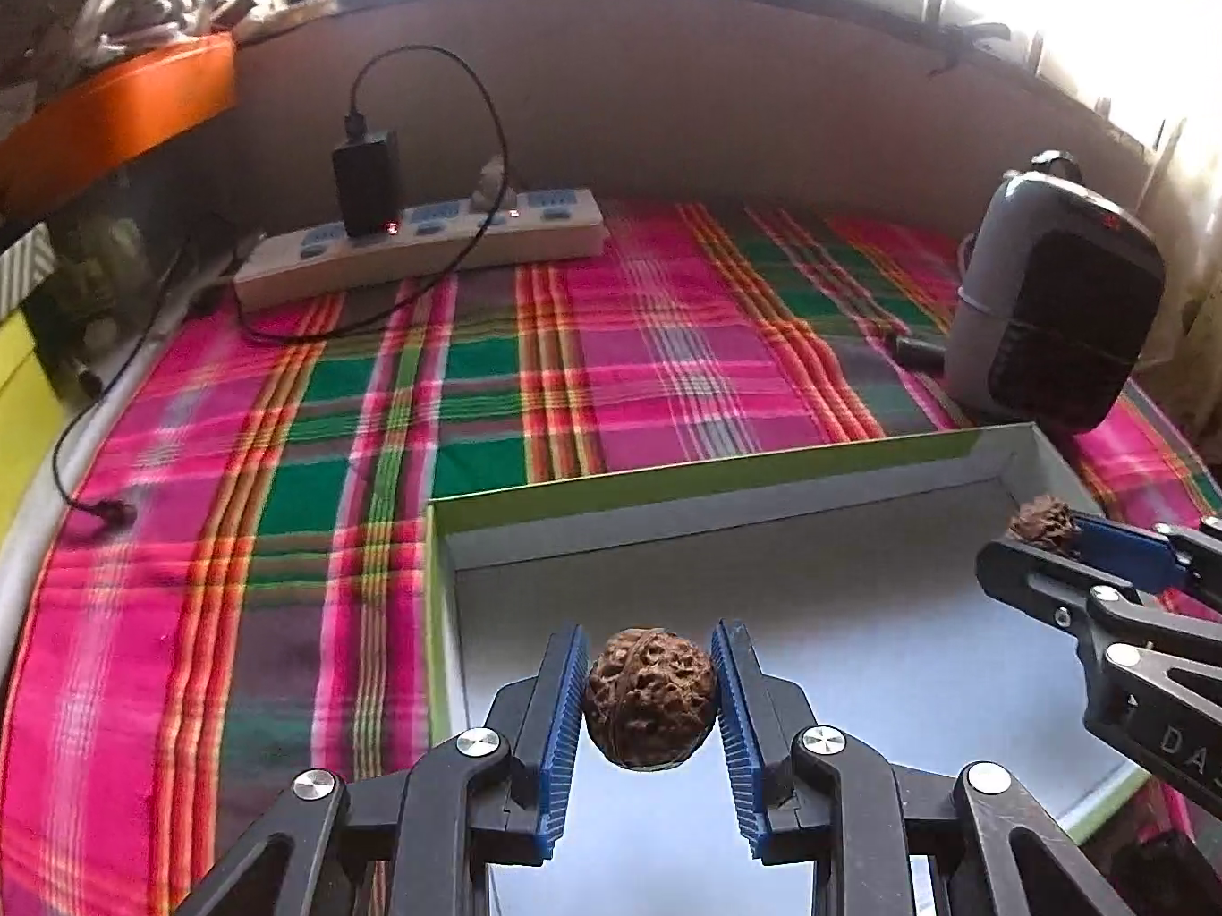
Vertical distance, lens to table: 6.0 inches
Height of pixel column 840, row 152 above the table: 2.3 inches
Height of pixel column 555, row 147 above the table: 1.7 inches
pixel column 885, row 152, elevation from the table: 2.7 inches
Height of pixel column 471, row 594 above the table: 0.0 inches
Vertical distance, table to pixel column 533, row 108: 3.1 inches
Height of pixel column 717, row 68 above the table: 4.8 inches
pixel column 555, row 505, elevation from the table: 1.0 inches
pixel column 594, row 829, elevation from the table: 0.0 inches
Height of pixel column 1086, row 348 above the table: 2.5 inches
